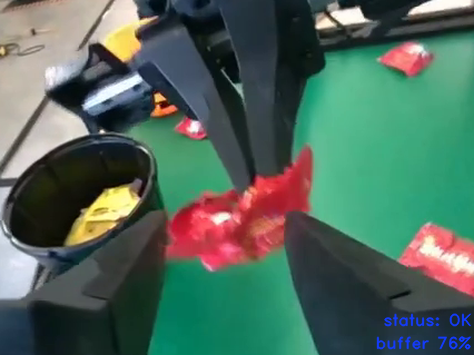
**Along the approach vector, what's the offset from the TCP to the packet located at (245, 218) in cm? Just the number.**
1.5

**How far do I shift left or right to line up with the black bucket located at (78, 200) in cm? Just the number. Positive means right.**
-17.3

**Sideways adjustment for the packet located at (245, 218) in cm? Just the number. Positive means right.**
0.7

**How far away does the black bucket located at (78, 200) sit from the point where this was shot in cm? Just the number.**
49.1

